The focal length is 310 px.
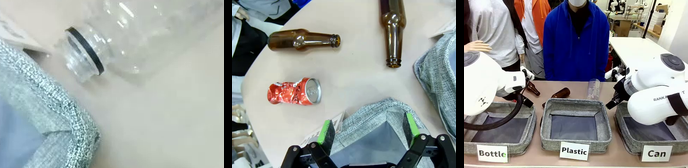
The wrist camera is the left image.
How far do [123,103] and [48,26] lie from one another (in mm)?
97

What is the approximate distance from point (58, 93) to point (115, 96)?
0.100 metres

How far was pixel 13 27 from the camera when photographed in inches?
10.70

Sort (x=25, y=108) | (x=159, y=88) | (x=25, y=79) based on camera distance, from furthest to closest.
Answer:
(x=159, y=88), (x=25, y=108), (x=25, y=79)

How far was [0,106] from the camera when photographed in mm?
252

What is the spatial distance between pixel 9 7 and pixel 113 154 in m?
0.166

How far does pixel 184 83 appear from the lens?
0.864 feet

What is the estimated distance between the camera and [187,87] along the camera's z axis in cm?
26.2

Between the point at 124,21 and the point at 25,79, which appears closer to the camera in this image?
the point at 25,79

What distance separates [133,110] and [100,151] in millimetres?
44

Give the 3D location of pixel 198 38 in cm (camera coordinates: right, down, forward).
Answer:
(7.7, -4.3, 27.3)

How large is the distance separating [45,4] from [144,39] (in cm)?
9.7

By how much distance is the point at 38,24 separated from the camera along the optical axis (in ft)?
0.897

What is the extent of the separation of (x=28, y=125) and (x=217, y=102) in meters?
0.163

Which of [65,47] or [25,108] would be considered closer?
[25,108]

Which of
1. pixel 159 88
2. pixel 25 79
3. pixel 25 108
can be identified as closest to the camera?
pixel 25 79

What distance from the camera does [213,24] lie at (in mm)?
277

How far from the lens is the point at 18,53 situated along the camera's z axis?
17.1 cm

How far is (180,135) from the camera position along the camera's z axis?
0.253 metres

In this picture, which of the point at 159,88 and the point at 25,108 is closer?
the point at 25,108

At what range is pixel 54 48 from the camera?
26.9cm

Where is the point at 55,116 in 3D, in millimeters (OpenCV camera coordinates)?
(-31, 17, 165)

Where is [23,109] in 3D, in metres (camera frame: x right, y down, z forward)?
(-0.070, 0.019, 0.236)
